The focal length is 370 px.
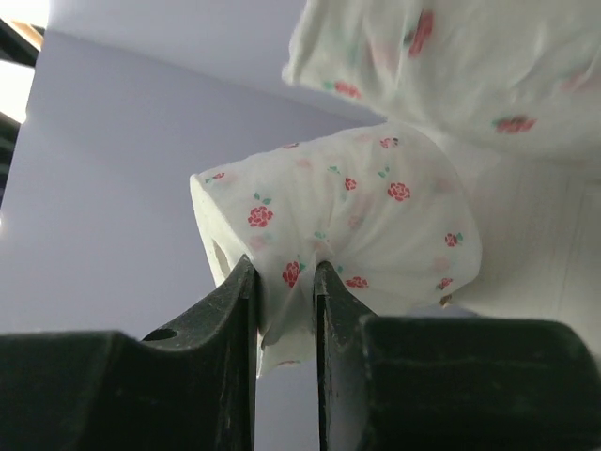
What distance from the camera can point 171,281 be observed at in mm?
647

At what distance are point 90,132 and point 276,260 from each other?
2.141 feet

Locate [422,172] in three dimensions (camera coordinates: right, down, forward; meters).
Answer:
(0.046, -0.020, 0.149)

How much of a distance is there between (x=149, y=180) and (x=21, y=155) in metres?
0.21

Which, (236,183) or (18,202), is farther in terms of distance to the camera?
(18,202)

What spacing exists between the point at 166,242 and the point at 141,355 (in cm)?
64.9

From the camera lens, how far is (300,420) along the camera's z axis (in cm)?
67.7

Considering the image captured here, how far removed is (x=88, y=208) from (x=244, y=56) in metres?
0.37

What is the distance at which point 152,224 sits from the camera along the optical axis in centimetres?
64.6

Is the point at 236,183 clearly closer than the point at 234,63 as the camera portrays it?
Yes

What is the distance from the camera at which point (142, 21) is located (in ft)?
1.80

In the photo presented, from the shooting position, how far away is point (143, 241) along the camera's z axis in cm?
64.3

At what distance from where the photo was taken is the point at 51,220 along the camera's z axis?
2.045 feet

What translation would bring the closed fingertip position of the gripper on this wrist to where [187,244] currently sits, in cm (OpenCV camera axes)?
(-21.0, 2.2, 50.3)

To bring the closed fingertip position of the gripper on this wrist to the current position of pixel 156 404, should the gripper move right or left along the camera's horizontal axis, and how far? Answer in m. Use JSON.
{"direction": "left", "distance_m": 0.017}

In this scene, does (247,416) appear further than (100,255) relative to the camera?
No

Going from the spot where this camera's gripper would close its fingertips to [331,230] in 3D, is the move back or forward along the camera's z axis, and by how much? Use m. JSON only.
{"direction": "back", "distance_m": 0.021}

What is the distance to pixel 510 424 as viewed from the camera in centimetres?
2.9

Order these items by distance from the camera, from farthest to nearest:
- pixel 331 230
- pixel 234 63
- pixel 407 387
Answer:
pixel 234 63, pixel 331 230, pixel 407 387

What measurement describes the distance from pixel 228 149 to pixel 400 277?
1.868 ft

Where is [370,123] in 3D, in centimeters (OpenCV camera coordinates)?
(12.0, -19.0, 70.6)

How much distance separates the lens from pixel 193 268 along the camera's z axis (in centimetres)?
65.3

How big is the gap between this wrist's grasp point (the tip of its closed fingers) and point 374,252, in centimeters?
3.1

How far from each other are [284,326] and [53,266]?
650 millimetres

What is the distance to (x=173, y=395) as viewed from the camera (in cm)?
5.1

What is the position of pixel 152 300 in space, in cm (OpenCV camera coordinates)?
(-27.1, 13.5, 64.2)

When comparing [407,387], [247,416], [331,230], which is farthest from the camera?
[331,230]
